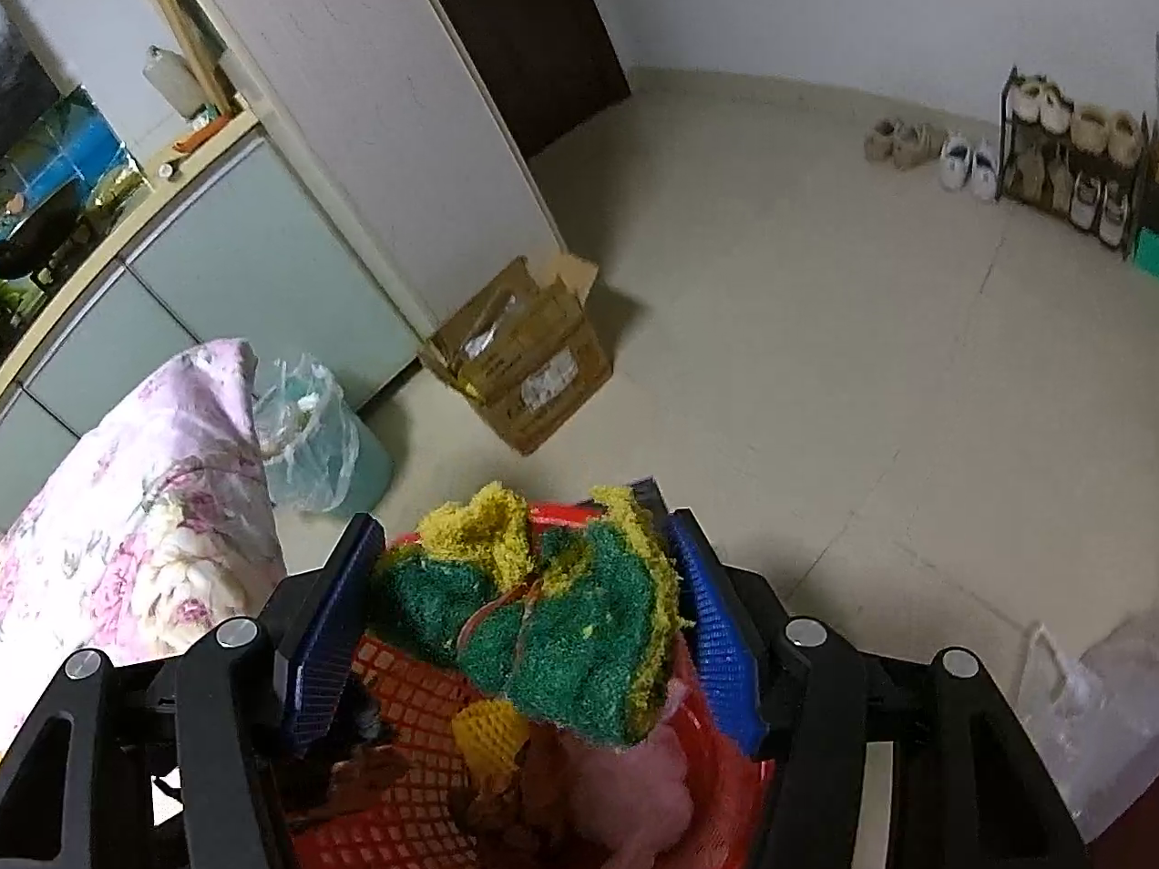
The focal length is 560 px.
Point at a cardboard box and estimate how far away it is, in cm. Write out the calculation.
Pixel: (525, 353)
Endpoints: (472, 403), (592, 285)
Size in the image = √((592 − 472)² + (403 − 285)²) = 168 px
Real size ≈ 30.5 cm
Depth = focal length × real size / size in the image = 560 × 30.5 / 168 = 101.7 cm
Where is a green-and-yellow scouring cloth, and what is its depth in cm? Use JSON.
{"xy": [570, 629], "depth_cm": 8.5}
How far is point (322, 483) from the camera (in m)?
1.056
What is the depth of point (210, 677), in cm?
6.1
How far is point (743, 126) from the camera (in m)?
1.556
